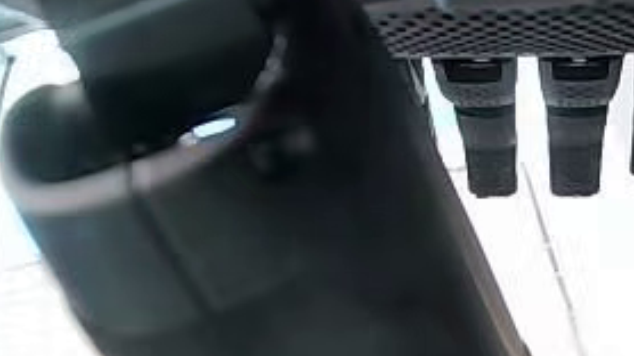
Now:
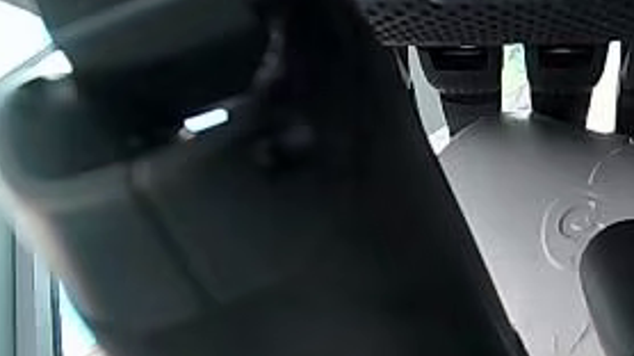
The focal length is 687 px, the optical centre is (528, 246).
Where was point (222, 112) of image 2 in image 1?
on the gripper
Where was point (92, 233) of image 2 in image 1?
on the gripper
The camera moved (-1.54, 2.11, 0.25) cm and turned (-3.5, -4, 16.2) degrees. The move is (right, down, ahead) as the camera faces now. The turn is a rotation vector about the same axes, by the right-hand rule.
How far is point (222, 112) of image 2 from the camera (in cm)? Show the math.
Same point in image 1: it moves with the camera, so can't triangulate
Estimated depth ≈ 4.5 cm
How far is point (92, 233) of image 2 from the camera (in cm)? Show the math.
Same point in image 1: it moves with the camera, so can't triangulate
Estimated depth ≈ 4.4 cm
